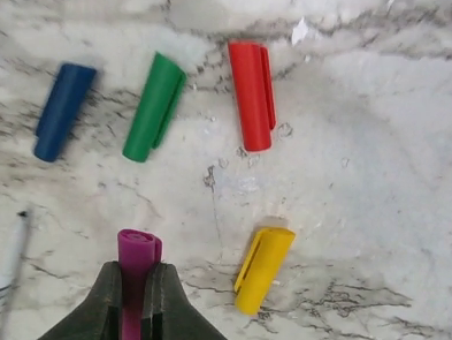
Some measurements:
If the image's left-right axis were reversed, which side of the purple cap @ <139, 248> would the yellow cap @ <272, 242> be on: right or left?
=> left
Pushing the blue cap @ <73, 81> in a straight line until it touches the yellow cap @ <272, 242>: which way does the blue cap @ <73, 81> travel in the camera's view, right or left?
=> right
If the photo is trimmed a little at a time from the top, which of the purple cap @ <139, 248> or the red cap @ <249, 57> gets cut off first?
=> the red cap
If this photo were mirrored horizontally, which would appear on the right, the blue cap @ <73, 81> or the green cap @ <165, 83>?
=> the blue cap
